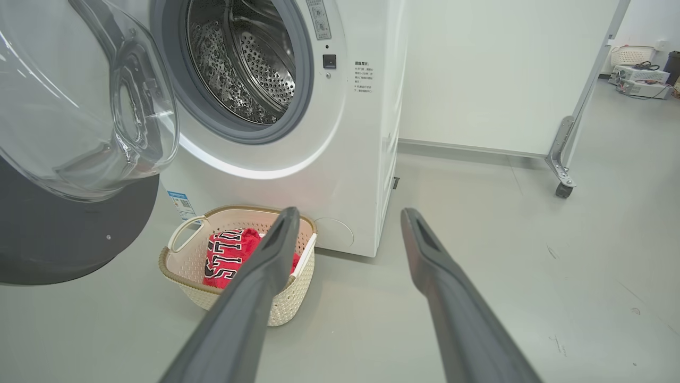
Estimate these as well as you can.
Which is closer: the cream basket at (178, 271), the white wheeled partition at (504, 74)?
The cream basket

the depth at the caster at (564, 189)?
~836 mm

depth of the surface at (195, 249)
~572 mm

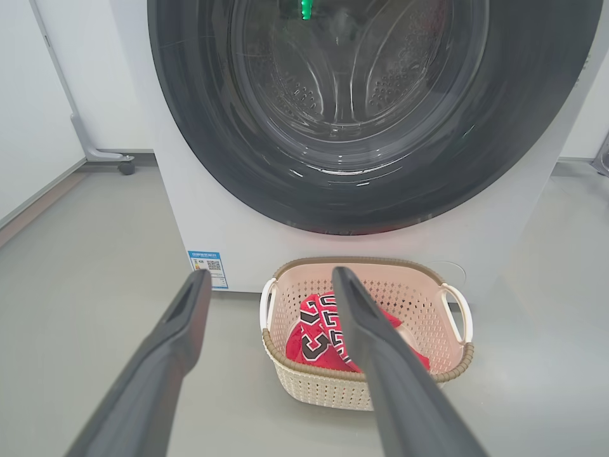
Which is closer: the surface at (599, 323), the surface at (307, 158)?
The surface at (307, 158)

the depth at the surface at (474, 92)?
~423 mm

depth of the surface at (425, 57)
~428 mm

